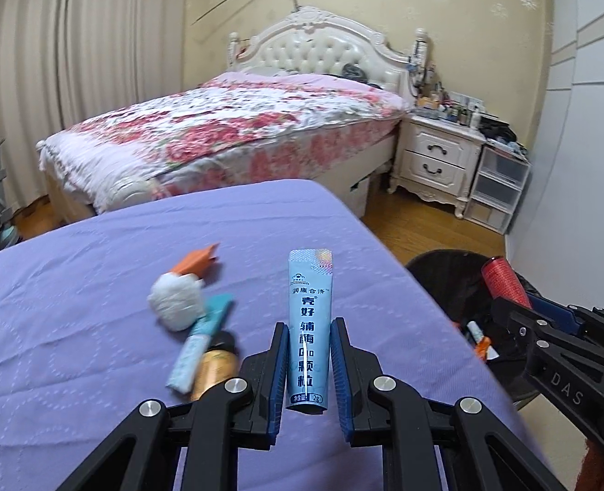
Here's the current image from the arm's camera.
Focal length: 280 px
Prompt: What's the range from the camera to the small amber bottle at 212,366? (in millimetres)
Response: Its depth is about 155 mm.

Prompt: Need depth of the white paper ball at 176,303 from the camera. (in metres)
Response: About 0.190 m.

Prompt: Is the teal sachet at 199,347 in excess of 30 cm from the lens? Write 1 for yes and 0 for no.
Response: 0

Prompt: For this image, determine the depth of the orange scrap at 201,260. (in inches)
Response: Somewhere near 9.4 in.

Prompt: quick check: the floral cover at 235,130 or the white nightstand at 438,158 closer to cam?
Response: It looks like the floral cover is nearer.

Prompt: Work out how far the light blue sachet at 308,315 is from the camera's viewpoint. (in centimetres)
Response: The light blue sachet at 308,315 sits about 12.2 cm away.

